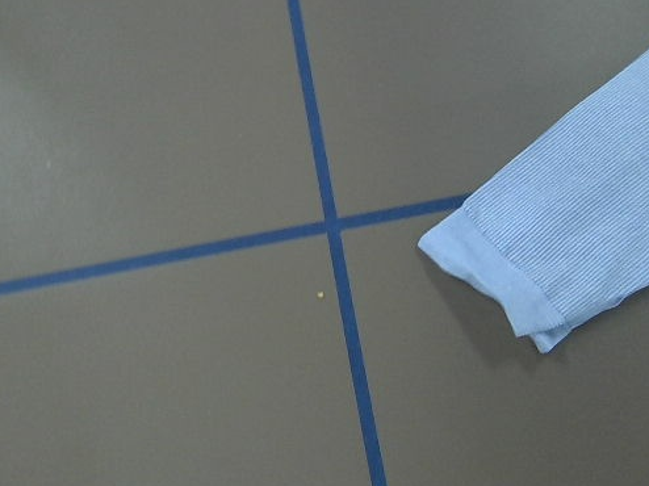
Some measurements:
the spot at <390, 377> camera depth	43 cm
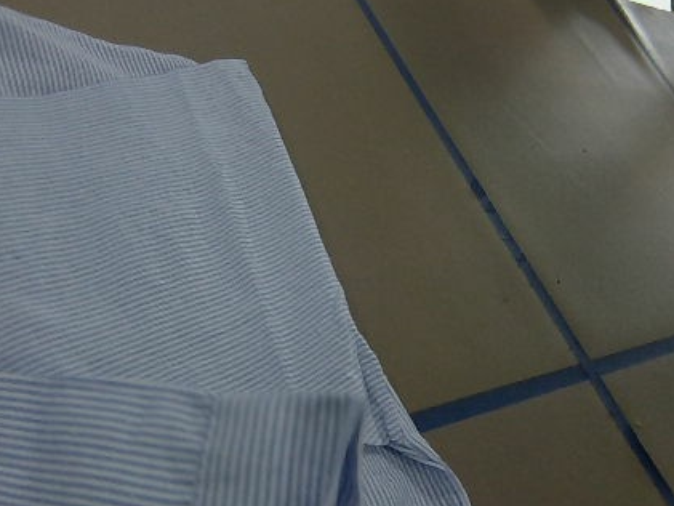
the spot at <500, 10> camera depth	67 cm
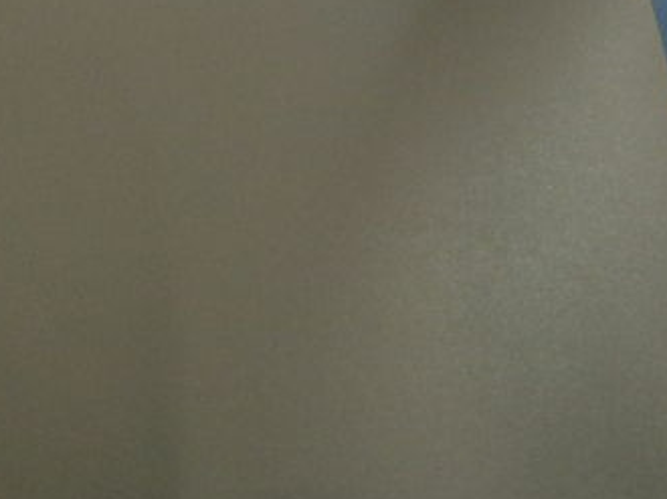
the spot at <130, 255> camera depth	28 cm
